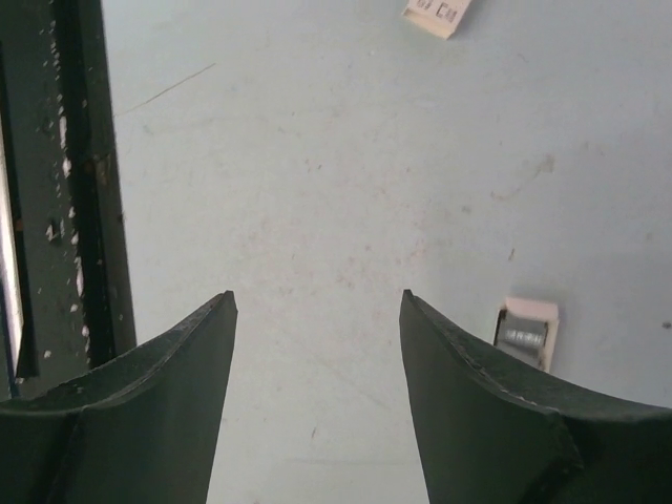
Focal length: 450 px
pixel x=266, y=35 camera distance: 28.0 centimetres
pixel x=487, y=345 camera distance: 9.9 centimetres
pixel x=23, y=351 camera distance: 30.3 centimetres
